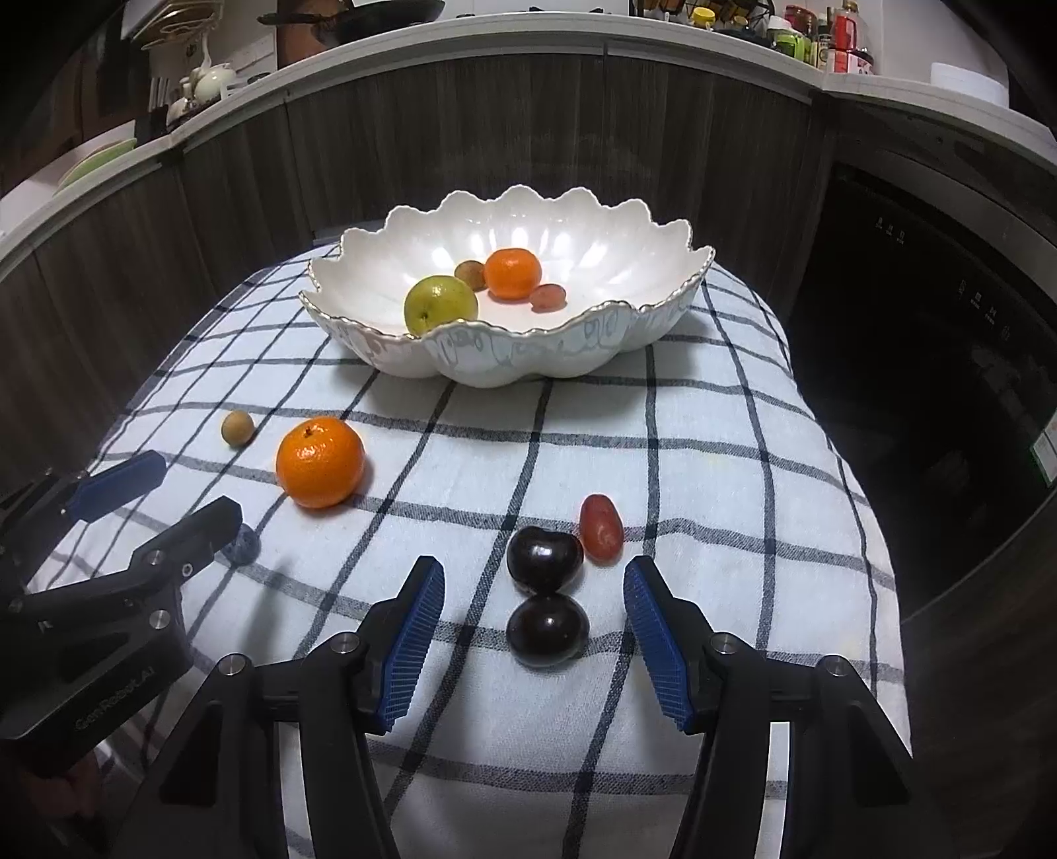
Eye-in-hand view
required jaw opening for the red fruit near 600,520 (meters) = 0.018
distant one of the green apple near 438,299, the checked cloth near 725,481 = green apple
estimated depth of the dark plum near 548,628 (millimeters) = 124
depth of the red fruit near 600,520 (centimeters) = 16.2
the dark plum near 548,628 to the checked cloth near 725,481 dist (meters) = 0.116
